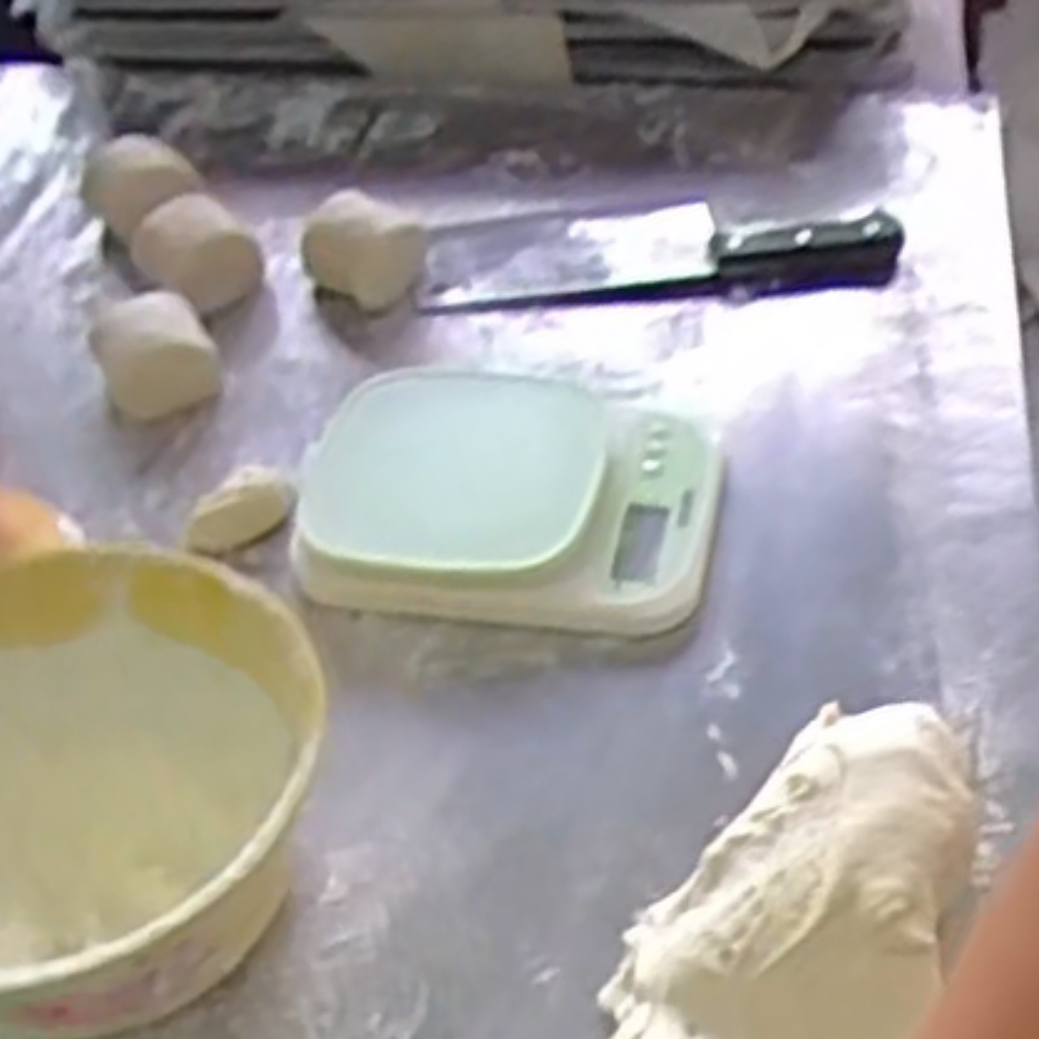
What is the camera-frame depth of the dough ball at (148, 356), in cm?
86.1
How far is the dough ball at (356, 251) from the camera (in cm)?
90.7
